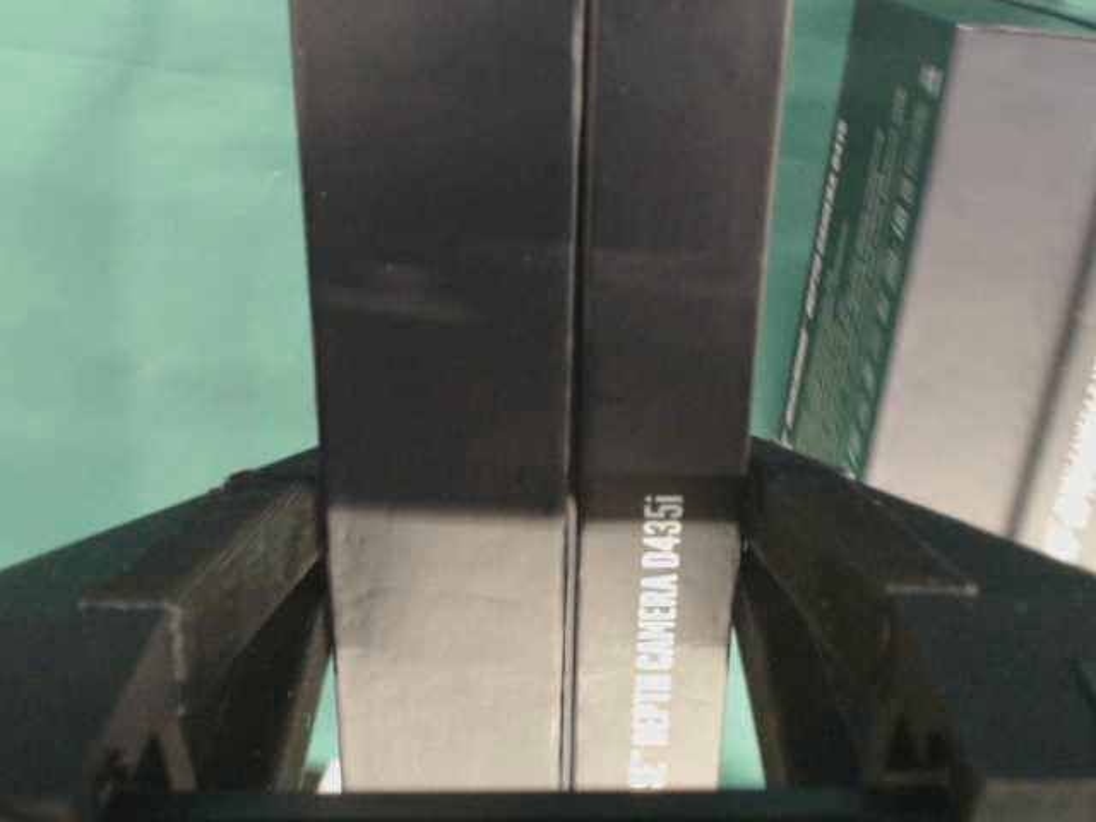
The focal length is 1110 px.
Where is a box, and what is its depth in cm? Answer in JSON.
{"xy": [682, 89], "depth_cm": 11.1}
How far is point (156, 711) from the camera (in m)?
0.092
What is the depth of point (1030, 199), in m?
0.207
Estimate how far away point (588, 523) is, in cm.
13.2
